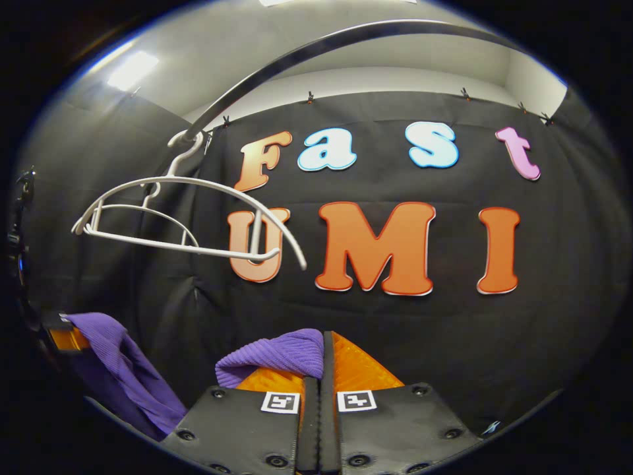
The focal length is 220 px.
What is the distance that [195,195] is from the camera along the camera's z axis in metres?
1.012

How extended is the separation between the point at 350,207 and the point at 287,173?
1.039 ft

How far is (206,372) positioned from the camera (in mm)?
807

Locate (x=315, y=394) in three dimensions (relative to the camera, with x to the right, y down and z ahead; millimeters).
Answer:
(0, 77, 68)

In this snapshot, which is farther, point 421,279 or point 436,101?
point 436,101

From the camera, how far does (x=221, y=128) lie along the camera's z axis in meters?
1.098

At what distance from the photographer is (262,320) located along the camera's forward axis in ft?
2.551

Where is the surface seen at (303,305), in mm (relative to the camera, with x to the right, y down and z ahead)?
(-45, 267, 701)

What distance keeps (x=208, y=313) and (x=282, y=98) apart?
157.5 centimetres

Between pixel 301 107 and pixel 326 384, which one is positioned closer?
pixel 326 384

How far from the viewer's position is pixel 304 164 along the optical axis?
0.794 metres

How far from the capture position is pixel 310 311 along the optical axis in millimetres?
686

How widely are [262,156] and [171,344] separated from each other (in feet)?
3.718

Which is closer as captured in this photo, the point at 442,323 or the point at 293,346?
the point at 293,346

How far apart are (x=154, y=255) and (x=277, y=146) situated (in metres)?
0.844

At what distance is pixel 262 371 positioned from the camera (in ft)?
0.284

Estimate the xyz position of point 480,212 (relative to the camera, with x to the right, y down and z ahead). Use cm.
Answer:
(53.5, -9.8, 53.6)

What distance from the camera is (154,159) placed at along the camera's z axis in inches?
31.55

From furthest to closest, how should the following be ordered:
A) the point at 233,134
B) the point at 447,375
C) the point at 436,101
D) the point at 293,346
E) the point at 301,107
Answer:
the point at 233,134 → the point at 301,107 → the point at 436,101 → the point at 447,375 → the point at 293,346

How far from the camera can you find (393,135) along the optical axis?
0.696 meters

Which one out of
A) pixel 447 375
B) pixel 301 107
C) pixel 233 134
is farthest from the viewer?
pixel 233 134

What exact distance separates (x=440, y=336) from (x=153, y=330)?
3.965 ft

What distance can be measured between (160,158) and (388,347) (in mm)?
1414
